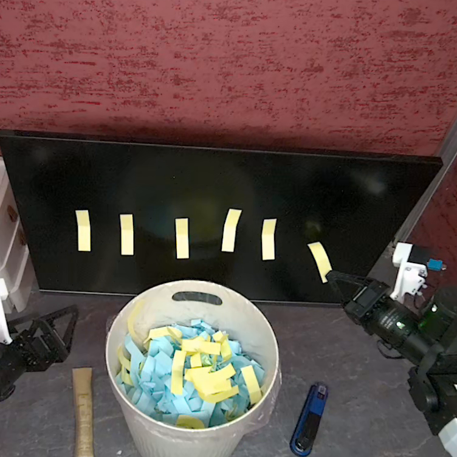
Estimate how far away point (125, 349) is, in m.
0.76
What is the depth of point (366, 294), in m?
0.65
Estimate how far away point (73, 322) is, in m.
0.64
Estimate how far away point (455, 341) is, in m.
0.52
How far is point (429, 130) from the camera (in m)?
1.02
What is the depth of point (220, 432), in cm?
58.9
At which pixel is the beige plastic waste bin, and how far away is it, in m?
(175, 451), 0.687 m
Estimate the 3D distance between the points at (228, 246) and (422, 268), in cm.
28.3
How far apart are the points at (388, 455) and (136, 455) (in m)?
0.49
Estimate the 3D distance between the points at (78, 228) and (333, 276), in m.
0.42
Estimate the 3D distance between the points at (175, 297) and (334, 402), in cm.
43.3
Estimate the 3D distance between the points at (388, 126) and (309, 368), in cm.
58.2
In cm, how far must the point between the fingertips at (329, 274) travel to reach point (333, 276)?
1.0
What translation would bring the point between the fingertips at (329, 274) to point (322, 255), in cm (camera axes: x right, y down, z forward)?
-0.5, -3.1, 1.4
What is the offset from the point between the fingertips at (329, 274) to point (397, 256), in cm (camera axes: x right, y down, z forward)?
7.9, -2.6, -6.2
